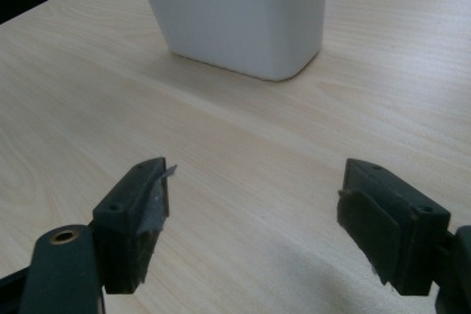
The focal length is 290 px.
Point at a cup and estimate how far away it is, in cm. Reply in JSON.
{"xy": [244, 33], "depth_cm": 20.5}
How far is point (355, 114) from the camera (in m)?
0.188
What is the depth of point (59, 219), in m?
0.180
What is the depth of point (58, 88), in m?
0.285
